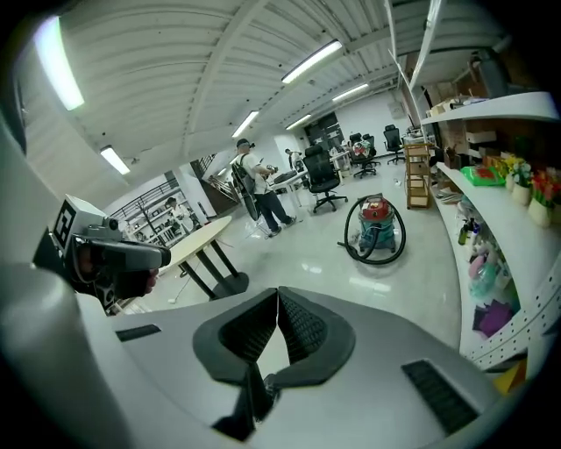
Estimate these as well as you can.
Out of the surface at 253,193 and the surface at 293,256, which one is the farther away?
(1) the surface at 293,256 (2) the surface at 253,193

(2) the surface at 253,193

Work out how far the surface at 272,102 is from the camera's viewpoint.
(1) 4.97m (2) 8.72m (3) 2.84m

(3) 2.84m

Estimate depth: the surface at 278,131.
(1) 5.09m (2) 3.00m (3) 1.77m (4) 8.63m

(1) 5.09m

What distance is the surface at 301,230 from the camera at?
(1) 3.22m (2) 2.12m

(2) 2.12m

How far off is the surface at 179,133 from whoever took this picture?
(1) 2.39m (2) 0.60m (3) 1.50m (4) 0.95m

(1) 2.39m

